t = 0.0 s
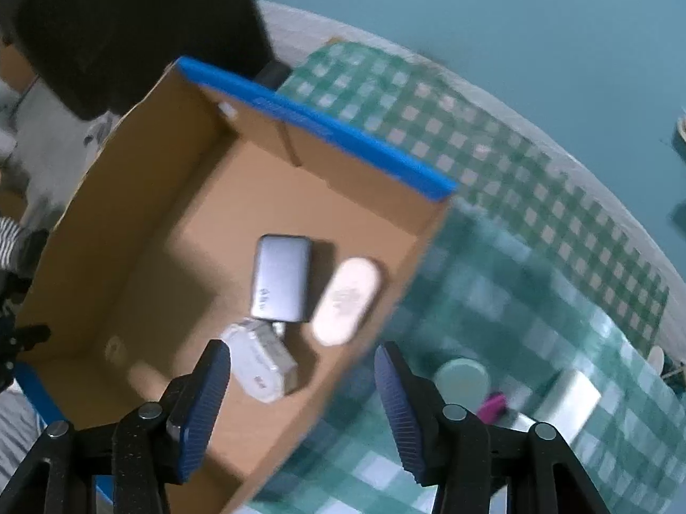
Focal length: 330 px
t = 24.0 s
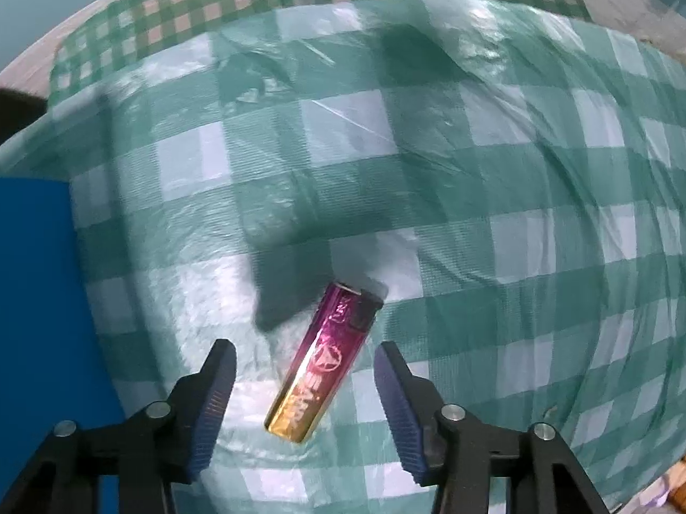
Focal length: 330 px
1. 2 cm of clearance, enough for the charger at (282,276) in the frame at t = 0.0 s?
No
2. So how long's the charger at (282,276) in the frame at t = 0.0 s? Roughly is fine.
~6 cm
